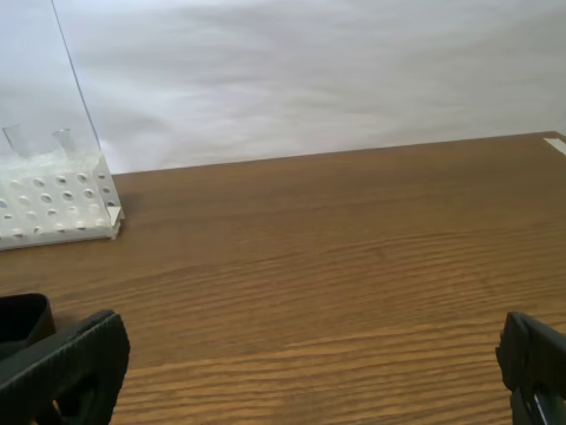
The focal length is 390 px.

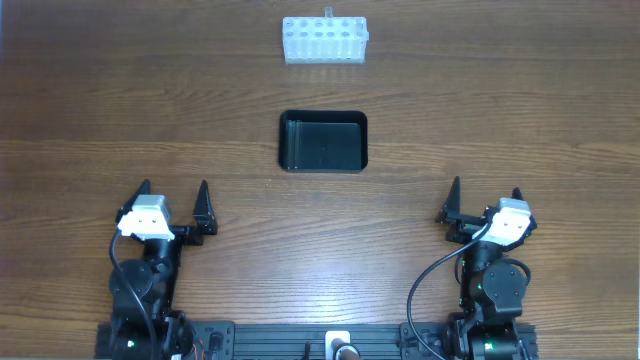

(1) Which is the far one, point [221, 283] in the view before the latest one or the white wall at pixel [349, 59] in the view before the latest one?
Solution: white wall at pixel [349, 59] in the view before the latest one
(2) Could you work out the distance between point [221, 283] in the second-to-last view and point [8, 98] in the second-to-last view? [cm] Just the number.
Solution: 42.7
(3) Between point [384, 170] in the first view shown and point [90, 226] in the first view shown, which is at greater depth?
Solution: point [384, 170] in the first view shown
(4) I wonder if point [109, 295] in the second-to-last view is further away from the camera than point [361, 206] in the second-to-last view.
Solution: Nope.
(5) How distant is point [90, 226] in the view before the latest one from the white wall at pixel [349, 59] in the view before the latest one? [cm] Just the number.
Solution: 41.6
